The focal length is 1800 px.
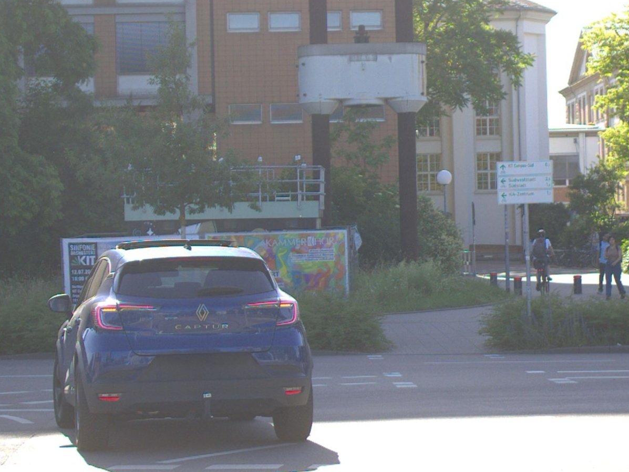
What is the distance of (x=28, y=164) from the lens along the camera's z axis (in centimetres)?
4610

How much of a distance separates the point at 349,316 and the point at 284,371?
1954cm

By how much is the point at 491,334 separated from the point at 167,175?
7.02 meters

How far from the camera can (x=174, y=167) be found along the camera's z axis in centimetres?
3340

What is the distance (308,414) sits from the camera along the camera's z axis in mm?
13396

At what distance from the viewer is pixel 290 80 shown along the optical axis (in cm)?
7139

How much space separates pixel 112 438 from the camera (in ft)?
43.2

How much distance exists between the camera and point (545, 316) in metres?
31.8

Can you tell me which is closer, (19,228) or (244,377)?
(244,377)

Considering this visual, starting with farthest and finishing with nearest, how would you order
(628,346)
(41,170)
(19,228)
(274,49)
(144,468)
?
1. (274,49)
2. (19,228)
3. (41,170)
4. (628,346)
5. (144,468)

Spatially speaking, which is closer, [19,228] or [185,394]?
[185,394]

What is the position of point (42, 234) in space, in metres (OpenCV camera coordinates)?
(-7.64, -0.05, 50.90)

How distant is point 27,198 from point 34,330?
12.1m

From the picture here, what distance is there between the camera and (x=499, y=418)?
16013 mm

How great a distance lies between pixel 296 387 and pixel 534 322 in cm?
1928

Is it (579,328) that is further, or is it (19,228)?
(19,228)

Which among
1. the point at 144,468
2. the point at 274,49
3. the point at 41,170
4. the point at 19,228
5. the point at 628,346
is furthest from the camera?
the point at 274,49

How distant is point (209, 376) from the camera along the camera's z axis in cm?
1302

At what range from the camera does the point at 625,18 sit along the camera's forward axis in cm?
7034

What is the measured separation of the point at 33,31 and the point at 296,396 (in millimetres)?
35042

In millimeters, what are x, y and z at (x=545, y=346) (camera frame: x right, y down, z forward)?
(4060, 1918, 31538)

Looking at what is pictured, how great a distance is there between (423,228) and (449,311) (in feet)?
31.5

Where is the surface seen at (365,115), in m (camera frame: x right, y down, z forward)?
(1.67, -3.93, 59.13)
